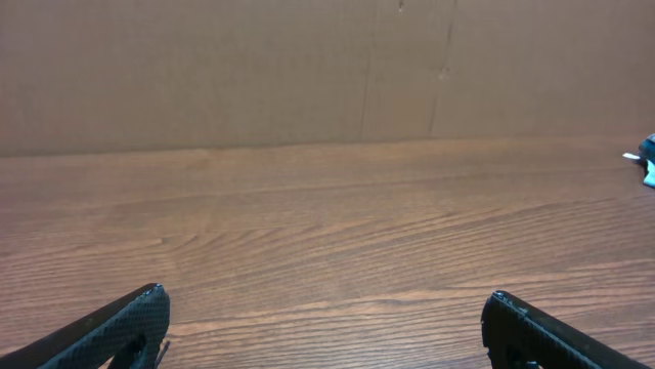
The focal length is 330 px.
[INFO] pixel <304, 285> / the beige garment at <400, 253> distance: Can't see any beige garment.
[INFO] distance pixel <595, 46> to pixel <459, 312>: 26 inches.
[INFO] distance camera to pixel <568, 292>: 13 inches.
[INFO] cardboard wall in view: True.
